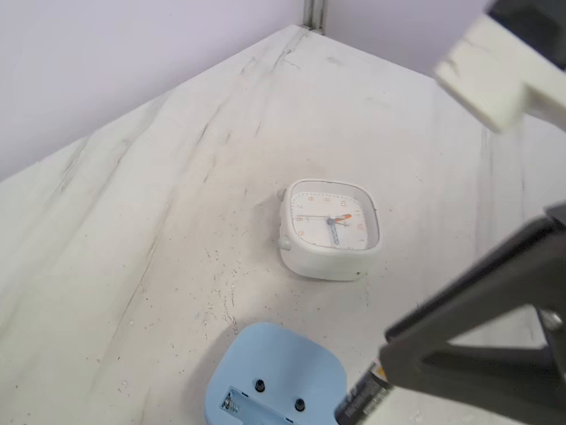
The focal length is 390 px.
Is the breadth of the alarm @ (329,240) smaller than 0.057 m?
no
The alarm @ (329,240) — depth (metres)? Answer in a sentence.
The alarm @ (329,240) appears at a camera distance of 0.354 m.
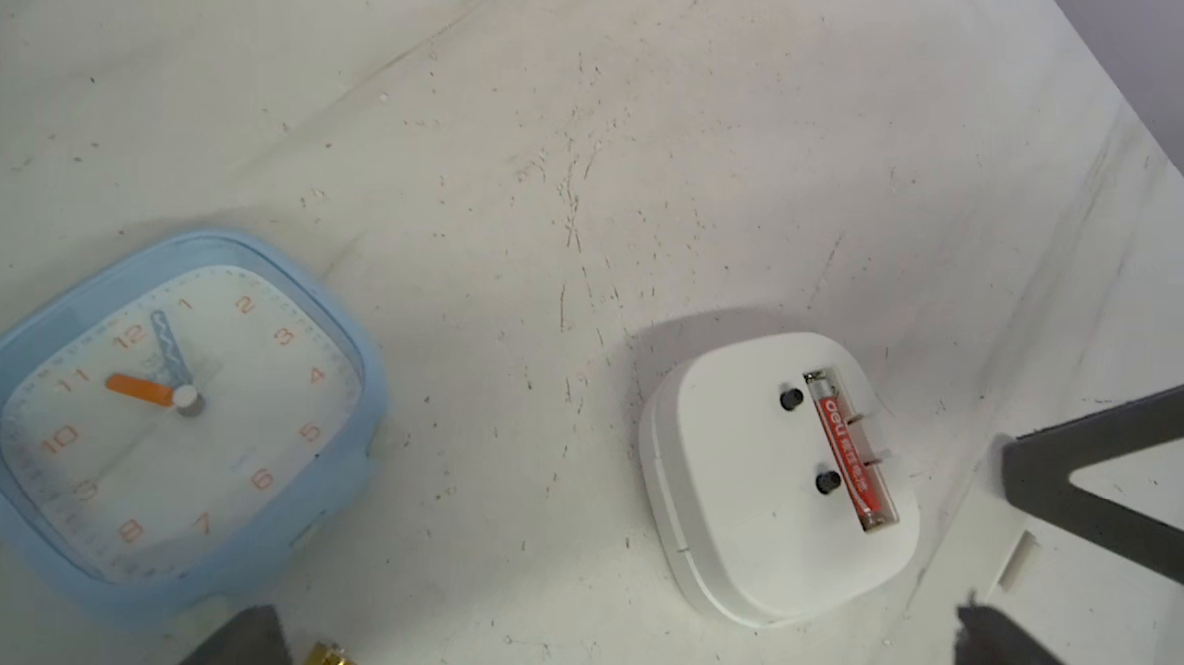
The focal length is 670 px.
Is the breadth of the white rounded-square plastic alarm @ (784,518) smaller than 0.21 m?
yes
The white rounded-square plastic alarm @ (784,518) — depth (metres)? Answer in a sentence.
The white rounded-square plastic alarm @ (784,518) appears at a camera distance of 0.229 m.
